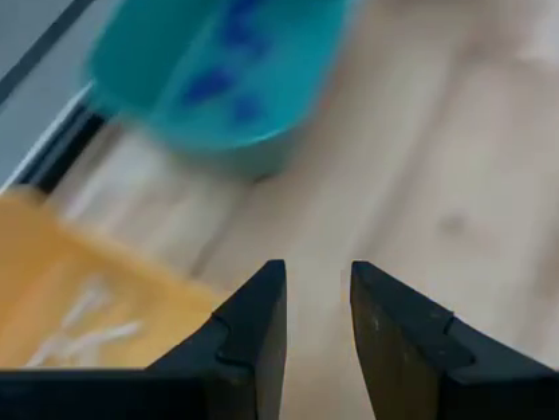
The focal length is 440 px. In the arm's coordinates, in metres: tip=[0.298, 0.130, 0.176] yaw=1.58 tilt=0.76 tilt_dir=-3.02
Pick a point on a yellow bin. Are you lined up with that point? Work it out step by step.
Yellow bin: at (23, 293)
Where the gripper would land, going straight down: (327, 348)
Offset right in the picture ≈ -0.208 m
Offset up in the picture ≈ 0.036 m
Picture right, in the arm's axes = (cos(yaw), sin(yaw)) = (cos(1.58), sin(1.58)) = (-0.009, 1.000)
Picture up, in the arm's axes = (-sin(yaw), cos(yaw)) = (-1.000, -0.009)
Move = offset right * picture right + offset up * picture up = -0.208 * (-0.009, 1.000) + 0.036 * (-1.000, -0.009) = (-0.034, -0.208) m
Goal = tip + move = (0.298, 0.130) + (-0.034, -0.208) = (0.264, -0.078) m
Length of the move = sqrt((-0.034)^2 + (-0.208)^2) = 0.211 m
Lined up (within 0.02 m)? 0.211 >= 0.02, so no
